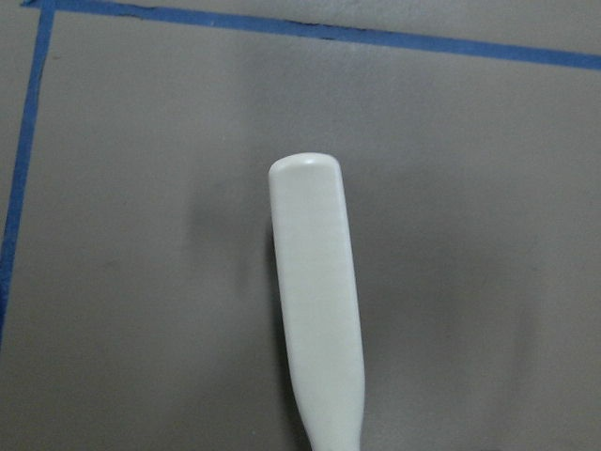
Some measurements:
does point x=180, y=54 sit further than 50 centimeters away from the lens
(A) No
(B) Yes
(A)
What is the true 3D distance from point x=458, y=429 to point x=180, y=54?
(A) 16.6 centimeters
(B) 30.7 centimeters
(B)
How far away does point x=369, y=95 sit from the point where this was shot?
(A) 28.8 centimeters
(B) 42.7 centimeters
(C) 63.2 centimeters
(A)
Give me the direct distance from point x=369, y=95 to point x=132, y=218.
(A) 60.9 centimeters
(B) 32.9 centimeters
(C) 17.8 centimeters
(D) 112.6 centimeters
(C)
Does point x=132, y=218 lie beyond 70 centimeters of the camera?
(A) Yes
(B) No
(B)
